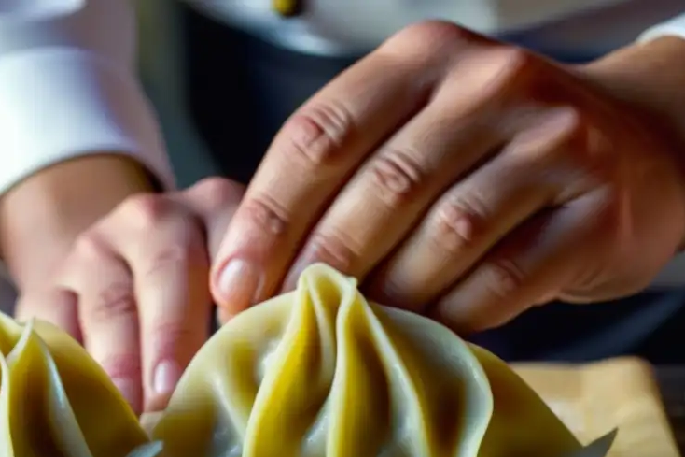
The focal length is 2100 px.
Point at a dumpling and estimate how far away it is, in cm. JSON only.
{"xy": [366, 409], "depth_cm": 53.6}
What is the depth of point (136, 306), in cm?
62.0
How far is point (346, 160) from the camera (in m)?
0.561
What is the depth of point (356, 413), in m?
0.533
